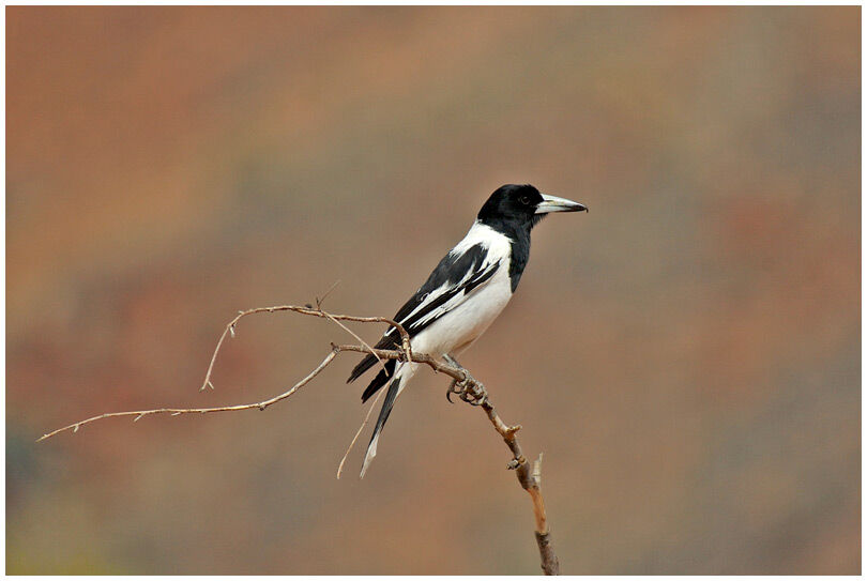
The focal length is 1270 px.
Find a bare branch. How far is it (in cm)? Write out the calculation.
Location: (203, 411)
Endpoints: (36, 441), (336, 355)
Apparent size = sqrt((336 - 36)**2 + (441 - 355)**2) = 312 px
True size ~ 22.7 cm
Distance = focal length * true size / apparent size = 1270 * 22.7 / 312 = 92.4 cm
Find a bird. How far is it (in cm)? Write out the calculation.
Location: (462, 291)
Endpoints: (362, 477), (540, 193)
Apparent size = sqrt((540 - 362)**2 + (477 - 193)**2) = 335 px
True size ~ 33.2 cm
Distance = focal length * true size / apparent size = 1270 * 33.2 / 335 = 125.9 cm
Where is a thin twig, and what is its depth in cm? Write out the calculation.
Location: (302, 311)
Endpoints: (218, 341), (400, 324)
Apparent size = sqrt((400 - 218)**2 + (341 - 324)**2) = 183 px
True size ~ 14.3 cm
Distance = focal length * true size / apparent size = 1270 * 14.3 / 183 = 99.2 cm
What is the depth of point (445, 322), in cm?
124.6
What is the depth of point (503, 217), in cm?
131.6
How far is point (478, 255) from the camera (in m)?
1.262
